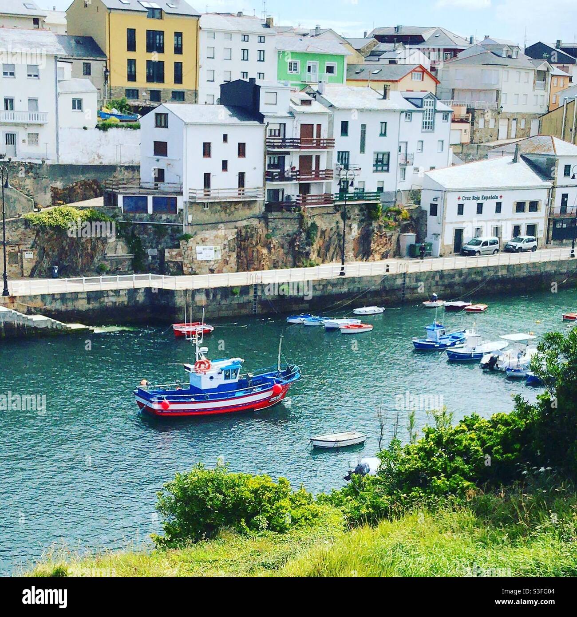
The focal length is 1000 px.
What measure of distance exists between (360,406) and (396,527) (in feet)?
71.1

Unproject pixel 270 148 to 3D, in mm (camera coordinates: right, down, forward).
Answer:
(-1208, -11053, 68562)

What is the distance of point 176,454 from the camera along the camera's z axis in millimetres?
39906

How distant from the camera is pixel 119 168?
68062 mm

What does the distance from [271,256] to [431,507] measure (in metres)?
43.2

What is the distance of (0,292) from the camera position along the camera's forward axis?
56.2 metres

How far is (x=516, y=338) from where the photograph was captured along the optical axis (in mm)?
55938

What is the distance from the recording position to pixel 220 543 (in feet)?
81.0

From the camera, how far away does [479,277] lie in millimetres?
70188

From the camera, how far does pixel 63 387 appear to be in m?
46.7

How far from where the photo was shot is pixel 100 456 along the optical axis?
38906mm

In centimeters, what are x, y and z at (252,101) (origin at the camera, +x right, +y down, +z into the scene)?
(-245, -1420, 6825)

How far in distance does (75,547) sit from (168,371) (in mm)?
19229

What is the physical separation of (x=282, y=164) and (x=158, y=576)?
53.2 meters

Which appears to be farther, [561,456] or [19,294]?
[19,294]

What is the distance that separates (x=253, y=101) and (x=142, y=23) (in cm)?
1450

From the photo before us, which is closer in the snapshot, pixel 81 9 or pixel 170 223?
pixel 170 223

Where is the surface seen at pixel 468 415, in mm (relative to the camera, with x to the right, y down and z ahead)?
(7956, 4719, 44000)

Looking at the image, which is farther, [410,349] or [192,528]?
[410,349]

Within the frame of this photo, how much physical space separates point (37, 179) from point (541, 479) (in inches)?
1788
